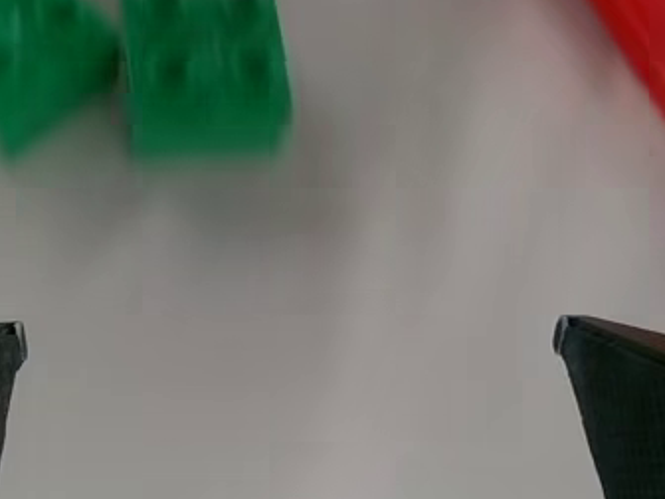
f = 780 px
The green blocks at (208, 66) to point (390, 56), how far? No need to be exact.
My estimate is 5 centimetres.
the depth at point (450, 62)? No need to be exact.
Close to 20 centimetres.
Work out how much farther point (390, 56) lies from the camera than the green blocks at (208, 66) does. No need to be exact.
Point (390, 56) is farther by 3 centimetres.
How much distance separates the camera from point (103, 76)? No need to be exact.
17 centimetres or so.
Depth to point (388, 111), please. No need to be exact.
About 19 centimetres from the camera.
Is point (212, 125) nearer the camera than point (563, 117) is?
yes
